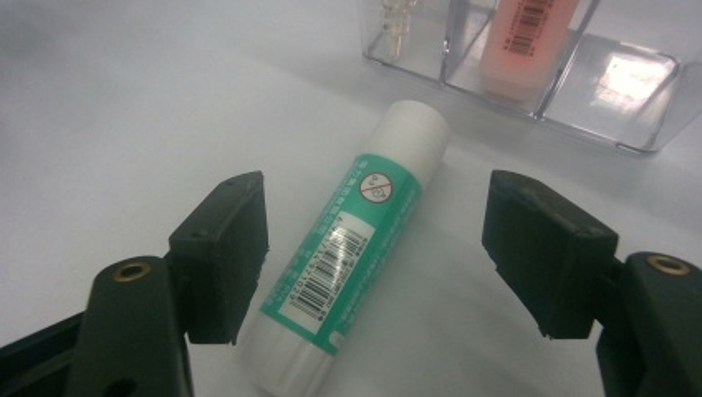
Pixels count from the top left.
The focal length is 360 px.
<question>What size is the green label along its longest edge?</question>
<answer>Roughly 5.5 cm at its longest.</answer>
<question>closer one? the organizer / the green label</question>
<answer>The green label is nearer the lens.</answer>
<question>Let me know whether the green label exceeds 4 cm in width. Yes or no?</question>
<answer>no</answer>
